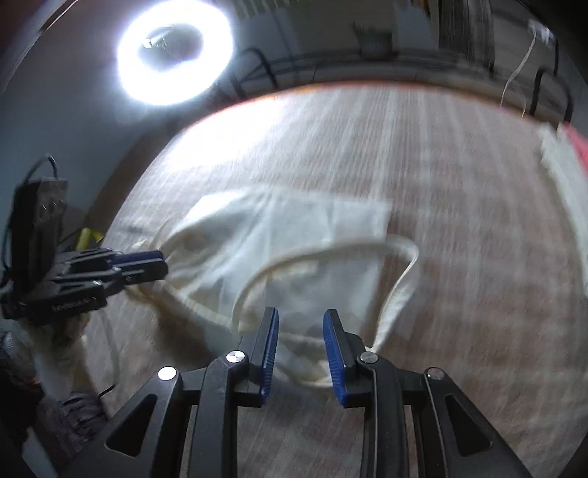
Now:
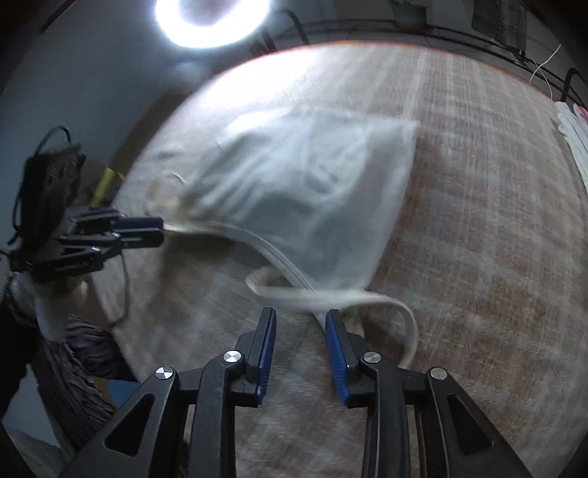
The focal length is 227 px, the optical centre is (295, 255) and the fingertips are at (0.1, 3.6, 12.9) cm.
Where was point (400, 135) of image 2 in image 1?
[368, 225]
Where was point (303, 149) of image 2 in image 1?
[265, 248]
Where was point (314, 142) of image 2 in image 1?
[276, 238]
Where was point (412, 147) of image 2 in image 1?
[383, 239]
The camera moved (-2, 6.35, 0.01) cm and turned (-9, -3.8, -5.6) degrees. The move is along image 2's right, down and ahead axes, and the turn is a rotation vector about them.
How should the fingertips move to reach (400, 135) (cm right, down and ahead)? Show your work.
Match in image 1: (368, 225)
Lens distortion: too large to triangulate
Estimated depth ≈ 14.9 cm
Right of the camera ≈ 8.4 cm
Down from the camera ≈ -9.7 cm
Offset = (right, down, depth) - fingertips = (8.4, -9.7, 14.9) - (0.1, 3.6, 12.9) = (8.3, -13.3, 2.0) cm
Between the fingers? no
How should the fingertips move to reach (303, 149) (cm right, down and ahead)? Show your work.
Match in image 1: (265, 248)
Lens distortion: too large to triangulate
Estimated depth ≈ 17.2 cm
Right of the camera ≈ 0.7 cm
Down from the camera ≈ -8.7 cm
Offset = (right, down, depth) - fingertips = (0.7, -8.7, 17.2) - (0.1, 3.6, 12.9) = (0.6, -12.3, 4.3) cm
Between the fingers? no
